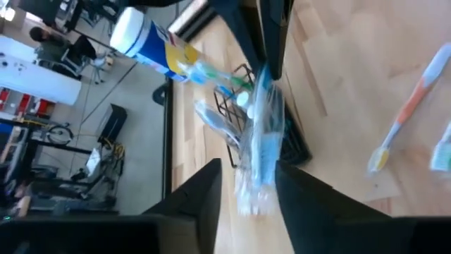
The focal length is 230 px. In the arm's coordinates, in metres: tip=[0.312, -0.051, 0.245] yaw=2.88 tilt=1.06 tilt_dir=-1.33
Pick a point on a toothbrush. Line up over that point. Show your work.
Toothbrush: at (433, 71)
Spot straight below the gripper: (370, 223)
Offset right in the picture ≈ 0.118 m
Offset up in the picture ≈ 0.161 m
Picture right, in the arm's axes = (cos(yaw), sin(yaw)) = (cos(2.88), sin(2.88)) = (-0.966, 0.259)
Picture up, in the arm's axes = (-sin(yaw), cos(yaw)) = (-0.259, -0.966)
Move = offset right × picture right + offset up × picture up = 0.118 × (-0.966, 0.259) + 0.161 × (-0.259, -0.966) = (-0.156, -0.125) m
New position = tip + move = (0.312, -0.051) + (-0.156, -0.125) = (0.156, -0.176) m
Distance to move = √((-0.156)² + (-0.125)²) = 0.200 m
Already lined up (within 0.02 m)? 0.200 ≥ 0.02, so no
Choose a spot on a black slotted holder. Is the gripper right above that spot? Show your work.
Black slotted holder: at (294, 152)
Spot straight below the gripper: (370, 223)
Offset right in the picture ≈ -0.073 m
Offset up in the picture ≈ 0.109 m
Picture right, in the arm's axes = (cos(yaw), sin(yaw)) = (cos(2.88), sin(2.88)) = (-0.966, 0.259)
Picture up, in the arm's axes = (-sin(yaw), cos(yaw)) = (-0.259, -0.966)
Move = offset right × picture right + offset up × picture up = -0.073 × (-0.966, 0.259) + 0.109 × (-0.259, -0.966) = (0.042, -0.124) m
New position = tip + move = (0.312, -0.051) + (0.042, -0.124) = (0.354, -0.175) m
Distance to move = √(0.042² + (-0.124)²) = 0.131 m
Lined up (within 0.02 m)? 0.131 ≥ 0.02, so no
